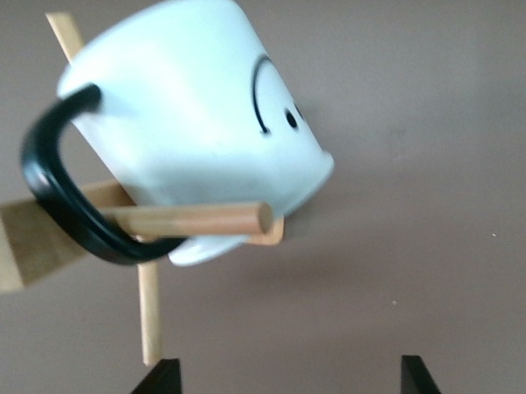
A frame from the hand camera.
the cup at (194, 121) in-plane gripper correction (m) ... 0.034 left, 0.100 up
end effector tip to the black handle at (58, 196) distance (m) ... 0.109
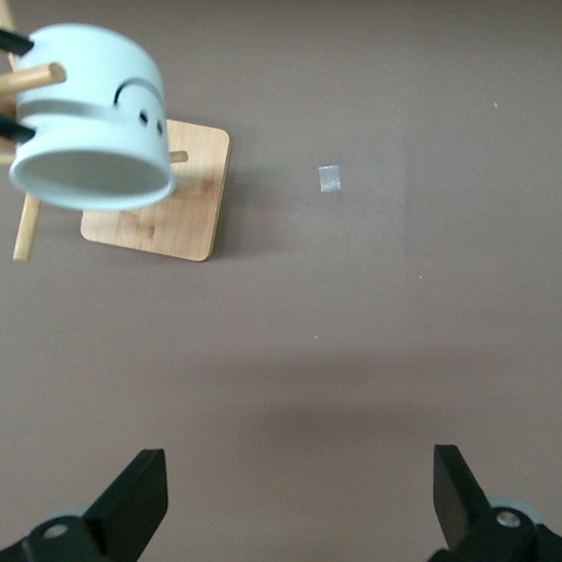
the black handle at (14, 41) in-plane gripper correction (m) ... 0.168 left, 0.191 up
